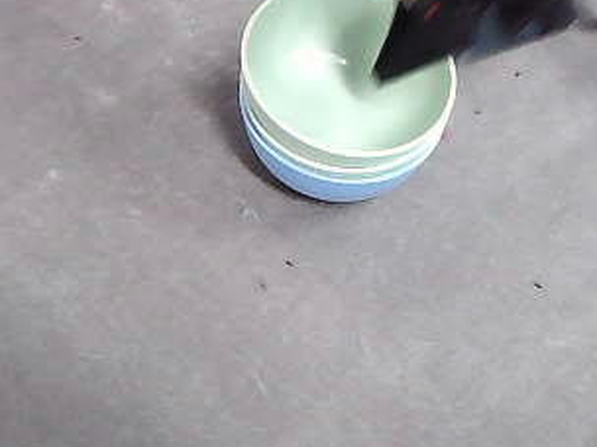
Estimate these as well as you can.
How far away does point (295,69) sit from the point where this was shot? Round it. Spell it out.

twenty-four inches

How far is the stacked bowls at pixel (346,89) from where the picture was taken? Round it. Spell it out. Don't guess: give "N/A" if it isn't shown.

twenty-four inches

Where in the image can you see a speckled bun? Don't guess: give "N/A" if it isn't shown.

N/A

